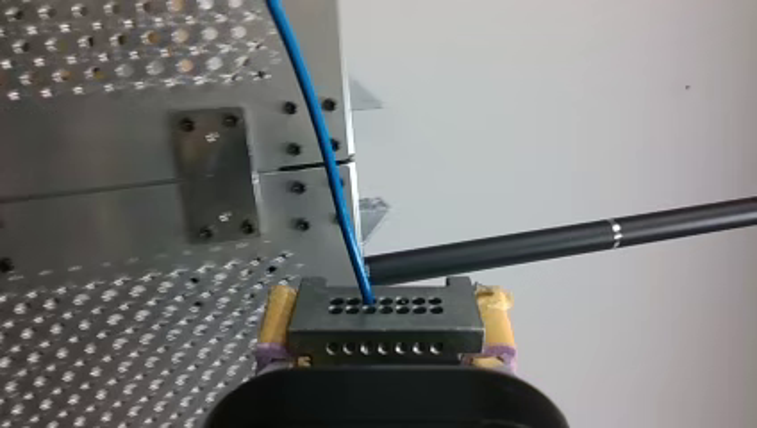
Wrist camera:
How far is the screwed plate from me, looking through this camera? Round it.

0.40 m

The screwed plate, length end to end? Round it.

0.10 m

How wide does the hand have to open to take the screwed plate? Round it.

0.05 m

